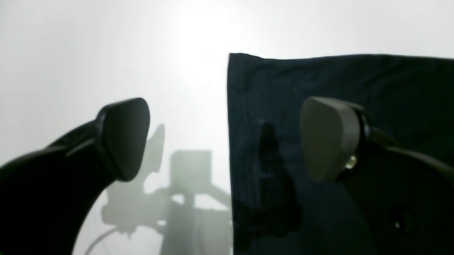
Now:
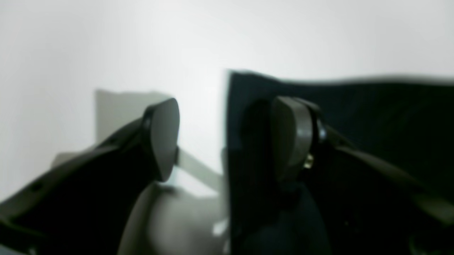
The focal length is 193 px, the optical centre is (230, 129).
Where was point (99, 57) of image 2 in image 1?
[162, 47]
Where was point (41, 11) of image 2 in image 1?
[137, 24]
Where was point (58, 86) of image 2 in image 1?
[139, 63]
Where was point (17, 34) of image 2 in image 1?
[123, 36]
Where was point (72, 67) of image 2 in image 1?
[148, 53]
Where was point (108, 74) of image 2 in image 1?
[165, 57]
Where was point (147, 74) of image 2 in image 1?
[188, 57]
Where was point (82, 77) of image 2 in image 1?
[152, 58]
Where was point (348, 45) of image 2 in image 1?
[332, 36]
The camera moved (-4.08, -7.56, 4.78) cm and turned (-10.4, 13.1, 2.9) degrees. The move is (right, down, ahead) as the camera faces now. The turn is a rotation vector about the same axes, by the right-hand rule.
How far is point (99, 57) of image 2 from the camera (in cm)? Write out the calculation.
Match in image 1: (162, 47)
Lens distortion: small
With the camera's turn undone = (162, 47) rotated by (10.4, -13.1, -2.9) degrees = (89, -7)
Shift in y = -7 − 57 = -64 px
Pixels from centre = -7 − 129 = -136 px
Depth = (focal length × move down − pixels from centre × move ahead) ÷ shift = (193 × (-7.56) − (-136) × 4.78) ÷ (-64) = (-1459.08 − (-650.08)) ÷ (-64) = -809 ÷ (-64) = 12.6 cm
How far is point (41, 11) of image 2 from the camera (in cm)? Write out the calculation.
Match in image 1: (137, 24)
Lens distortion: too large to triangulate
Estimated depth ≈ 11.9 cm
